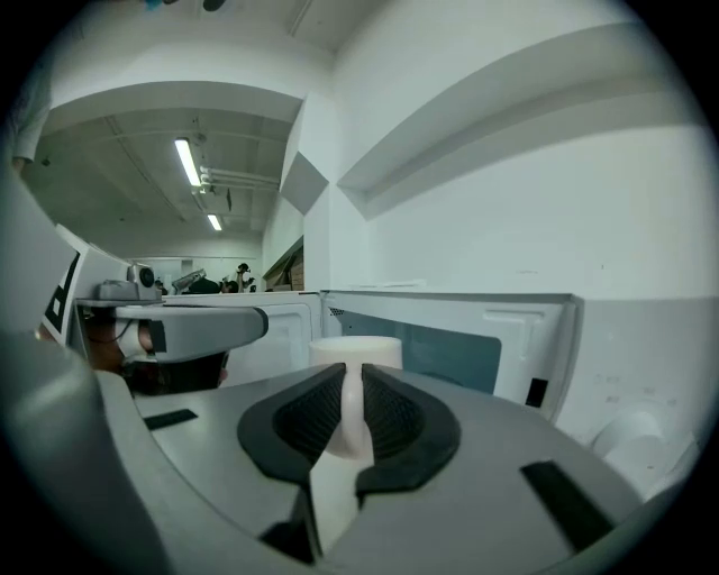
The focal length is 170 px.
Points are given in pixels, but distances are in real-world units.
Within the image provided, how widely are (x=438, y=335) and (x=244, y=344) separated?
1.473 ft

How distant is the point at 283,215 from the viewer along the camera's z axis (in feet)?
6.73

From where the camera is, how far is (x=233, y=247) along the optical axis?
14.422ft

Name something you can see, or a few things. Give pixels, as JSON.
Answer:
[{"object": "cup", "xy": [355, 349]}]

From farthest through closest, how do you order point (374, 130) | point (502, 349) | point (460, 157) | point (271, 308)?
1. point (374, 130)
2. point (460, 157)
3. point (271, 308)
4. point (502, 349)

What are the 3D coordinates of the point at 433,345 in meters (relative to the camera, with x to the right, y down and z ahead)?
(0.207, 0.175, 0.434)

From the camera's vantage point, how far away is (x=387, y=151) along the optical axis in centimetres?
50.7

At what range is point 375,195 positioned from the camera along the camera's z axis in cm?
73.8

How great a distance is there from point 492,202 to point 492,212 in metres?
0.03

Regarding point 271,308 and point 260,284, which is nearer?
point 271,308

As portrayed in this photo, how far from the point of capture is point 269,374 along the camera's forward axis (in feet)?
0.93

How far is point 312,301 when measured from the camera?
12.62 inches

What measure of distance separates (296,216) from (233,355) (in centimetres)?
151.1

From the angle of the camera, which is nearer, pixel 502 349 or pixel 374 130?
pixel 502 349

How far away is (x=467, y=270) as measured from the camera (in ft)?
1.39

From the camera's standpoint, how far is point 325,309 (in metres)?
0.33

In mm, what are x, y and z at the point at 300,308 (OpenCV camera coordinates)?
(-109, 49, 309)

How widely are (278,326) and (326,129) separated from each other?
957mm
